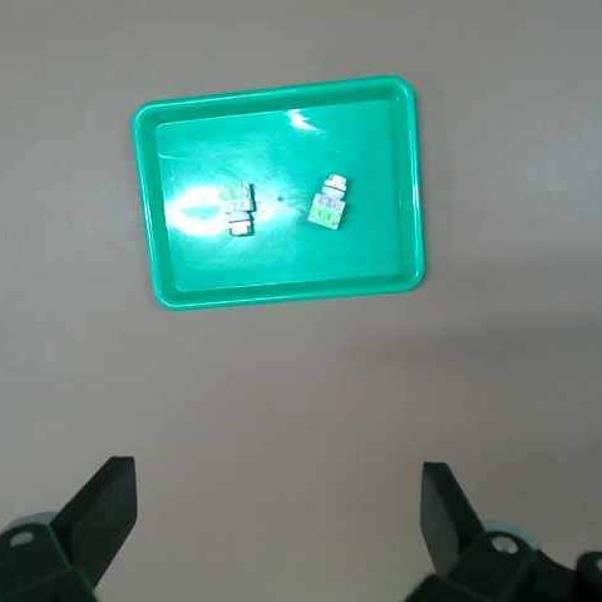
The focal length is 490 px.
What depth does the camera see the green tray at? About 60.0cm.
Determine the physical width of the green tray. About 33.5cm.
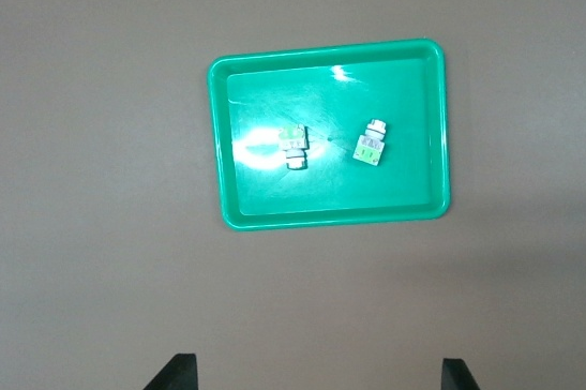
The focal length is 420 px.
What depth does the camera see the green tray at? About 61.4cm.
